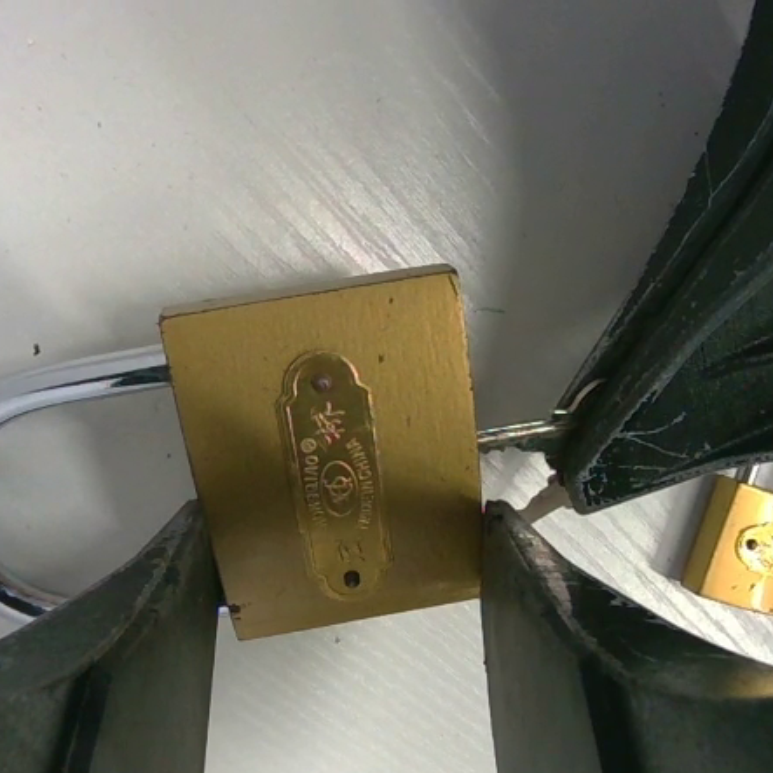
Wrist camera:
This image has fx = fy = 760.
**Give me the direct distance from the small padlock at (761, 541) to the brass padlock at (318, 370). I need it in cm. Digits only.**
13.2

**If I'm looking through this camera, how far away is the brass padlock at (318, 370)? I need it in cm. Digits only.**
12.6

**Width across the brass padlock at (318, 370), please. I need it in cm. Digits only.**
4.9

